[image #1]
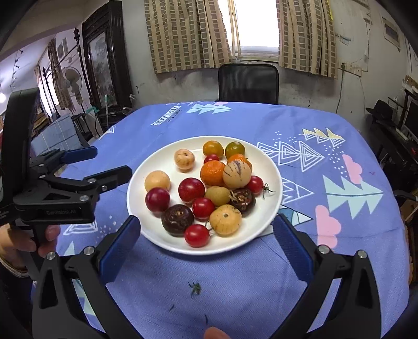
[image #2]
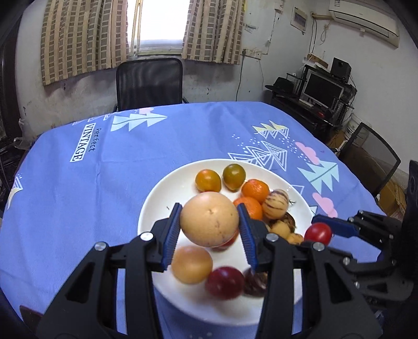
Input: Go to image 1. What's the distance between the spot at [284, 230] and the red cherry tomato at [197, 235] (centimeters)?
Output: 11.2 cm.
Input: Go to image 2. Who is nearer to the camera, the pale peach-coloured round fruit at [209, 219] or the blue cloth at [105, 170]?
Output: The pale peach-coloured round fruit.
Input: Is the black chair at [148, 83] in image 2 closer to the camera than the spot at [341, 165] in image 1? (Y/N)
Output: N.
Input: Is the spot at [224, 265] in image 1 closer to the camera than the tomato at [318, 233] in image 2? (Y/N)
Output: N.
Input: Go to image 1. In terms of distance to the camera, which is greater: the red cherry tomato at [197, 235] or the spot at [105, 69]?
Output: The spot at [105, 69].
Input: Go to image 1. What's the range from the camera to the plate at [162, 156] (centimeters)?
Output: 32.8 cm.
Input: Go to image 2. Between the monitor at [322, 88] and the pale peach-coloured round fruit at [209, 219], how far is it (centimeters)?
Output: 179.1 cm.
